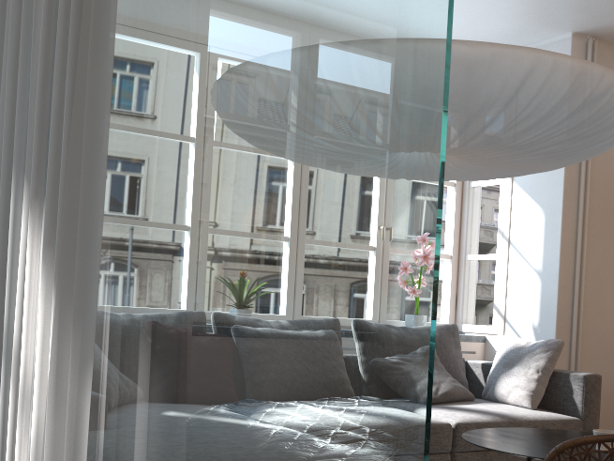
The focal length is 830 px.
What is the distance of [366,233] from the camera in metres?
1.16

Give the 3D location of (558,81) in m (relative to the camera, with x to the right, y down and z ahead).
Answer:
(0.69, -0.40, 2.31)

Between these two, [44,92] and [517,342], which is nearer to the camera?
[44,92]

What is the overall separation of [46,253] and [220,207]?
2.50 ft

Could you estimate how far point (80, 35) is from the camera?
209cm

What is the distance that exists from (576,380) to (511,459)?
69 cm

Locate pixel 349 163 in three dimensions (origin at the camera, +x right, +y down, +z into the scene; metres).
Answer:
(0.06, -0.09, 1.21)

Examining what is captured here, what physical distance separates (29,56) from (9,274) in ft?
2.12

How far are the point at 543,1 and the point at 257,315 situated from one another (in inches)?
162

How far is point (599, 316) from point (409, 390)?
481 cm

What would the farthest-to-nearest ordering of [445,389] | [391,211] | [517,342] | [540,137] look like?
[517,342]
[445,389]
[540,137]
[391,211]

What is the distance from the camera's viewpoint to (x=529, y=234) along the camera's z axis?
5546mm

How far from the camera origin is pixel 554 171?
5422 mm

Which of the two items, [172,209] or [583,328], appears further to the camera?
[583,328]

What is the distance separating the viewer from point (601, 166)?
554 cm

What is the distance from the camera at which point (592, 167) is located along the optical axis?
5.49 m

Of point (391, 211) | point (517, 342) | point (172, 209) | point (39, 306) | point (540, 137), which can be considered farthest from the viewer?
point (517, 342)

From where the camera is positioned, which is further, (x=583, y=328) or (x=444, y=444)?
(x=583, y=328)

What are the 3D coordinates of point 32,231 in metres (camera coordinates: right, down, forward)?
(-0.75, 0.00, 2.28)

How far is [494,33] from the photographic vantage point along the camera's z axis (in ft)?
18.2

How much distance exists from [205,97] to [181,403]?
0.61 m

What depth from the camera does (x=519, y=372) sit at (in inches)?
186

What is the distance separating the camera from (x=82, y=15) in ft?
6.47
